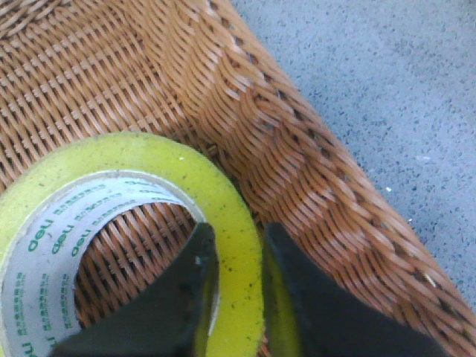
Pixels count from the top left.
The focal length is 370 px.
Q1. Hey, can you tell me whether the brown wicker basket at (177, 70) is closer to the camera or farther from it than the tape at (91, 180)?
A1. farther

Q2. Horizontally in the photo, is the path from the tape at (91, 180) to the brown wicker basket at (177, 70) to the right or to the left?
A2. right

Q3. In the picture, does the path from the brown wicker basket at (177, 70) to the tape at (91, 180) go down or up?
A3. down

